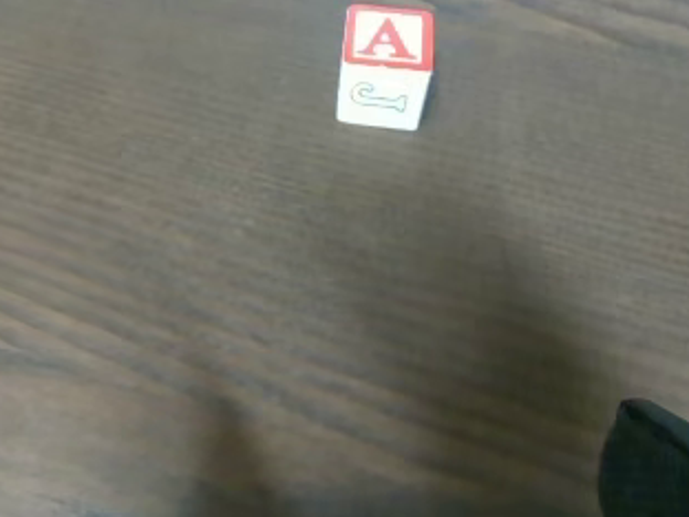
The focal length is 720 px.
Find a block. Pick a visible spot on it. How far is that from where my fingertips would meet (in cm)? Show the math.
Where the fingertips would meet: pixel (260, 436), depth ≈ 9.5 cm
Block: pixel (387, 47), depth ≈ 24.0 cm
Forward = object depth - fingertip depth = 24.0 - 9.5 = 14.5 cm
Right of the fingertips ≈ 4.1 cm
Down from the fingertips ≈ -7.9 cm
Distance = √(forward² + right² + down²) = √(14.5² + 4.1² + (-7.9)²) = 17.0 cm
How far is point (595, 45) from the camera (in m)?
0.284
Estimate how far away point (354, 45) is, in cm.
24.1
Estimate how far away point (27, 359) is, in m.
0.212
